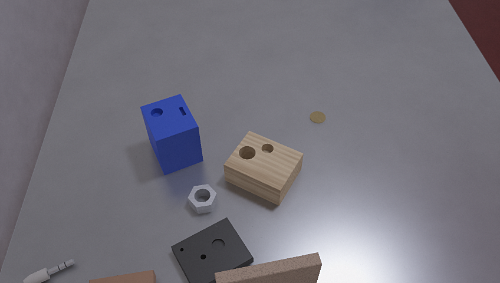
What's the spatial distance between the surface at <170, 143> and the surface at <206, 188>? About 7.4 centimetres.
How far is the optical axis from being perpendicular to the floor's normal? About 50 degrees.
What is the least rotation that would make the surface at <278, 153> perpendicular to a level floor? About 90 degrees.
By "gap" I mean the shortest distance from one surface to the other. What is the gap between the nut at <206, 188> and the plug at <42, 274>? About 15.0 centimetres.
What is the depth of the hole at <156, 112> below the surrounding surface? About 0.8 centimetres.
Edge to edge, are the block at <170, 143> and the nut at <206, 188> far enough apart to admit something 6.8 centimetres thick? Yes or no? No.
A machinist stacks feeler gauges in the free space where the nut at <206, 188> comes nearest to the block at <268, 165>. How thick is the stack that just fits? About 2.7 centimetres.
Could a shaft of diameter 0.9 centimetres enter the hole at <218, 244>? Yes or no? Yes.
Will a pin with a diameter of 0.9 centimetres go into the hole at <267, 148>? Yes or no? Yes.
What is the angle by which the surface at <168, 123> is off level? About 0 degrees.
